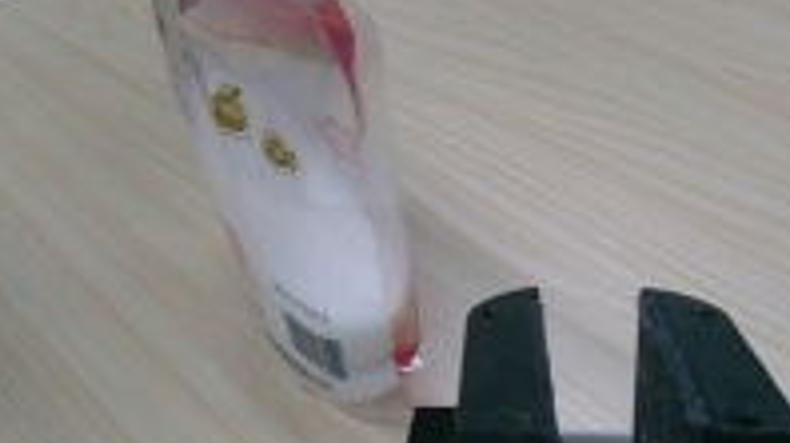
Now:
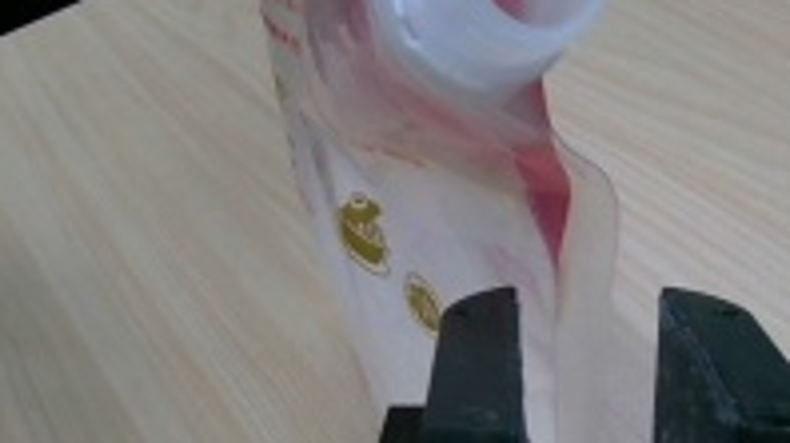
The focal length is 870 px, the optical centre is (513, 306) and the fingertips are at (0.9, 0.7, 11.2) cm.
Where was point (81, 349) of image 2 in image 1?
out of view
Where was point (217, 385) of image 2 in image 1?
[119, 306]
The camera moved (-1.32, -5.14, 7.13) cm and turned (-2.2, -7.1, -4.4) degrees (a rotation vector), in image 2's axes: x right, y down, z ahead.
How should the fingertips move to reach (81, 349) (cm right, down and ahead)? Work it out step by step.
Match in image 1: out of view, so can't triangulate
Depth by eye ≈ 31.2 cm
Right of the camera = (x − centre x) × depth ÷ focal length = (81 − 513) × 31.2 ÷ 870 = -15.5 cm
Down from the camera = (y − centre y) × depth ÷ focal length = (349 − 306) × 31.2 ÷ 870 = 1.5 cm
Offset = (right, down, depth) − fingertips = (-15.5, 1.5, 31.2) − (0.9, 0.7, 11.2) = (-16.4, 0.8, 20.0) cm
Between the fingers? no
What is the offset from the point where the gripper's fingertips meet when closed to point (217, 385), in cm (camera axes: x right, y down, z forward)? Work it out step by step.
Match in image 1: (119, 306)
Lens distortion: small
Corrected for the turn = (119, 306) rotated by (2.2, 7.1, 4.4) degrees = (244, 248)
Disparity in y = 248 − 385 = -137 px
Pixels from centre = 248 − 306 = -58 px
Depth = (focal length × move down − pixels from centre × move ahead) ÷ disparity = (870 × (-5.14) − (-58) × 7.13) ÷ (-137) = (-4471.8 − (-413.54)) ÷ (-137) = -4058.26 ÷ (-137) = 29.6 cm
Right of the camera = (x − centre x) × depth ÷ focal length = (217 − 513) × 29.6 ÷ 870 = -10.1 cm
Down from the camera = (y − centre y) × depth ÷ focal length = (385 − 306) × 29.6 ÷ 870 = 2.7 cm
Offset = (right, down, depth) − fingertips = (-10.1, 2.7, 29.6) − (0.9, 0.7, 11.2) = (-11.0, 2.0, 18.4) cm
Between the fingers? no
